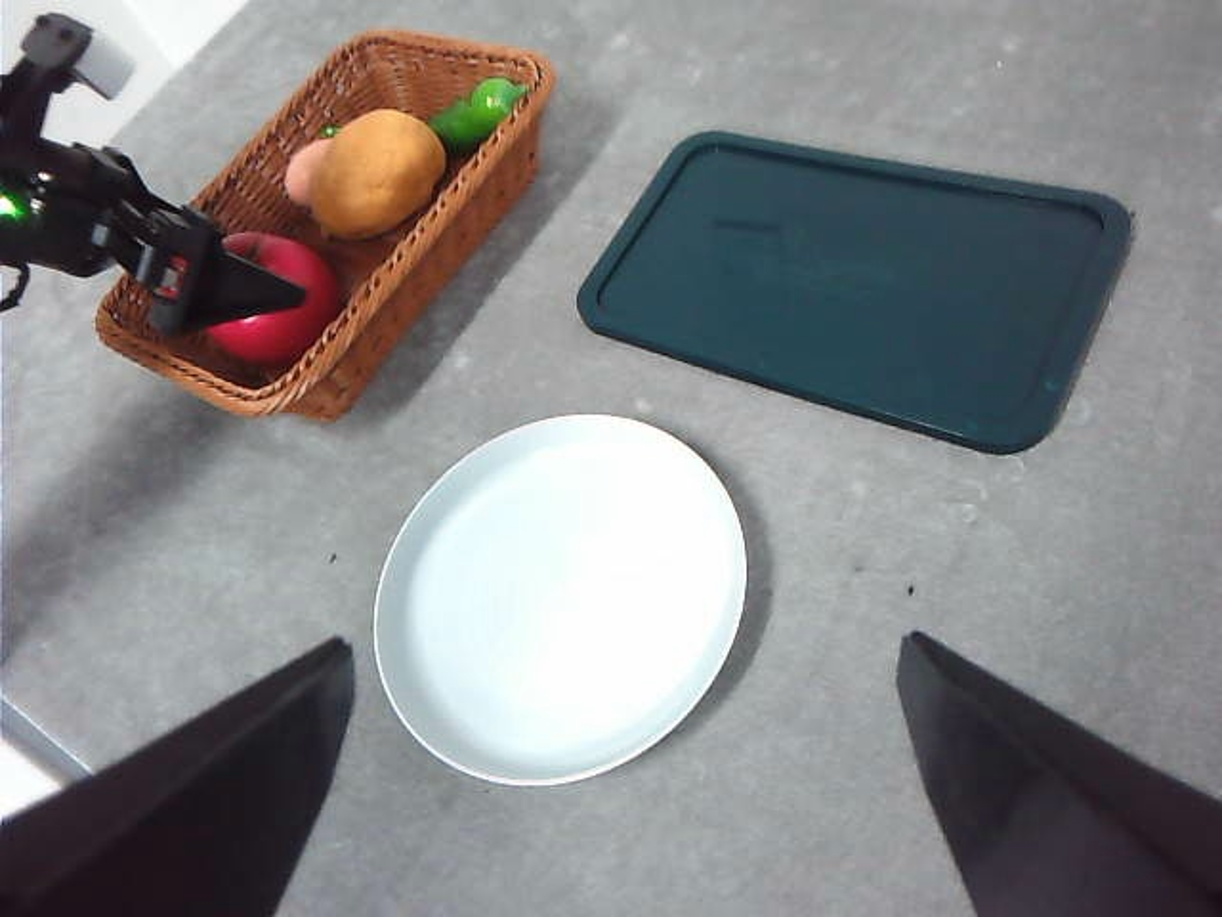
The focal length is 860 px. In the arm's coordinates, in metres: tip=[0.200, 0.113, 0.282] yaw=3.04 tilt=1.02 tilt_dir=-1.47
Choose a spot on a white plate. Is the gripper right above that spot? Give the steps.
White plate: pixel (562, 587)
Where the gripper would land: (833, 914)
Error right in the image ~ -0.110 m
Error up in the image ~ 0.143 m
Image right, in the arm's axes = (cos(yaw), sin(yaw)) = (cos(3.04), sin(3.04)) = (-0.995, 0.101)
Image up, in the arm's axes = (-sin(yaw), cos(yaw)) = (-0.101, -0.995)
Move = error right * image right + error up * image up = -0.110 * (-0.995, 0.101) + 0.143 * (-0.101, -0.995) = (0.095, -0.153) m
Goal = tip + move = (0.200, 0.113) + (0.095, -0.153) = (0.295, -0.040) m
Distance to move = sqrt(0.095**2 + (-0.153)**2) = 0.180 m
Lined up (within 0.02 m)? 0.180 >= 0.02, so no
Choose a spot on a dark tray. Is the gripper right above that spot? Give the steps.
Dark tray: pixel (919, 297)
Where the gripper would land: (833, 914)
Error right in the image ~ 0.083 m
Error up in the image ~ 0.283 m
Image right, in the arm's axes = (cos(yaw), sin(yaw)) = (cos(3.04), sin(3.04)) = (-0.995, 0.101)
Image up, in the arm's axes = (-sin(yaw), cos(yaw)) = (-0.101, -0.995)
Move = error right * image right + error up * image up = 0.083 * (-0.995, 0.101) + 0.283 * (-0.101, -0.995) = (-0.111, -0.273) m
Goal = tip + move = (0.200, 0.113) + (-0.111, -0.273) = (0.089, -0.160) m
Distance to move = sqrt((-0.111)**2 + (-0.273)**2) = 0.295 m
Lined up (within 0.02 m)? 0.295 >= 0.02, so no
